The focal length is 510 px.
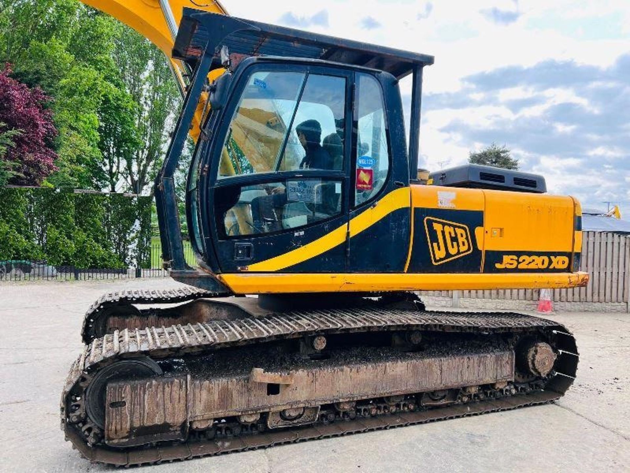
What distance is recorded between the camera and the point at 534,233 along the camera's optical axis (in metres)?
4.54

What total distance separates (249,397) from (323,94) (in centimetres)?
223

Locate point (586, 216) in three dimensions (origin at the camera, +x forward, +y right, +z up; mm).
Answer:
(16766, 9001, 659)

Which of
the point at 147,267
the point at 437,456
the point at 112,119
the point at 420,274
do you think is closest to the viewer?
the point at 437,456

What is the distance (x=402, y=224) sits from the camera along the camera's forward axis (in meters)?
3.97

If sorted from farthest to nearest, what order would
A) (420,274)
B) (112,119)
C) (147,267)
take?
(112,119), (147,267), (420,274)

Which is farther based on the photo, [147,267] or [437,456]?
[147,267]

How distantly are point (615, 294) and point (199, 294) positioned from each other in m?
8.97

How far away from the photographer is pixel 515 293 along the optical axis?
10.0 metres

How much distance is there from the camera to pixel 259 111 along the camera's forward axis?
3656 millimetres

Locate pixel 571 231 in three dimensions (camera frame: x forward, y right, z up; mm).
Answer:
(4742, 2411, 45)

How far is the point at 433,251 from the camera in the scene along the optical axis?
411cm

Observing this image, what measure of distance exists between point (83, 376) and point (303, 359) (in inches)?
57.6

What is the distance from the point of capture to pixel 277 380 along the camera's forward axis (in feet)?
11.2

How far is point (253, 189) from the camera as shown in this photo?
11.8 feet

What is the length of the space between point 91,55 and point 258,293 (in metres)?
26.1

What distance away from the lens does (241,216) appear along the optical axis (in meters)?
3.60

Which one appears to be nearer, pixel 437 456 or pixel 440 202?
pixel 437 456

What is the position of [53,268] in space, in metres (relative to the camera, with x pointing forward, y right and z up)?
(13.76, -7.13, -0.87)

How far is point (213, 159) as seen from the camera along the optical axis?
3.54 metres

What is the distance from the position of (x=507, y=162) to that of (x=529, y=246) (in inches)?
850

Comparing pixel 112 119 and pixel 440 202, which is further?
pixel 112 119

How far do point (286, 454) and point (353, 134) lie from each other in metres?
2.30
